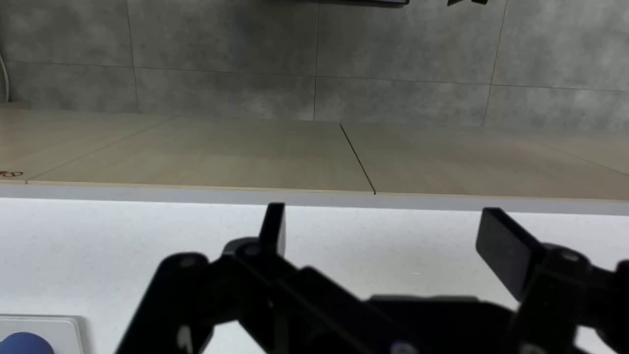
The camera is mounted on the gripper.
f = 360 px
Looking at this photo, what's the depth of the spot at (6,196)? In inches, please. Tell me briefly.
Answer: Maybe 16.0in.
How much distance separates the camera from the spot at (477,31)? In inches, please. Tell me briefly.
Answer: Around 45.0in.
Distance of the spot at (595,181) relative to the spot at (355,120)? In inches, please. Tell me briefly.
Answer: Around 28.8in.
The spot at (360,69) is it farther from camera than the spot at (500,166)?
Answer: Yes.
